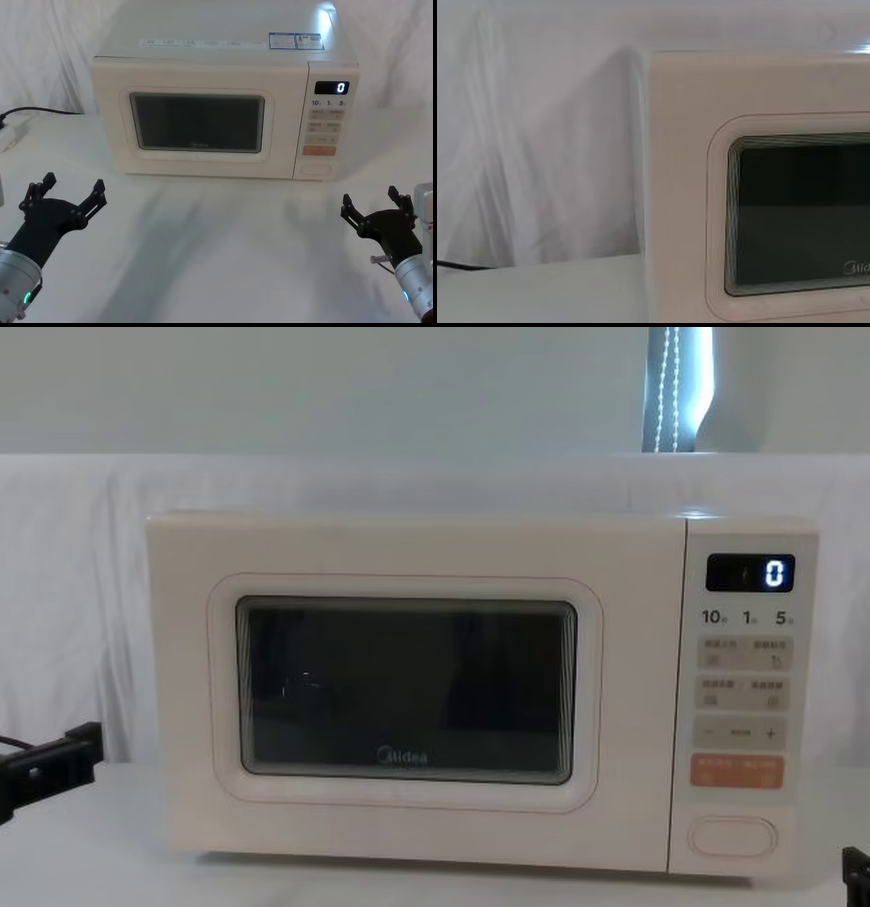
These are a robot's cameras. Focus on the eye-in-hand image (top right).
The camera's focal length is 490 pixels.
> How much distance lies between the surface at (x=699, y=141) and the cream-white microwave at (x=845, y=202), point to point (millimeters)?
124 millimeters
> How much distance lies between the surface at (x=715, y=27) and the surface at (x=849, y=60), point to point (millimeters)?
318 millimeters
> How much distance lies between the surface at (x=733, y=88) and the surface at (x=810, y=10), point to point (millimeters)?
386 millimeters
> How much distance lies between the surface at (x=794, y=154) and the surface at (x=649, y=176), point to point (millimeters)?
101 millimeters
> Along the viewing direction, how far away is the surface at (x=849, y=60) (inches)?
12.3 inches
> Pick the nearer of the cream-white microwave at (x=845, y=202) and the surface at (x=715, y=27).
the cream-white microwave at (x=845, y=202)
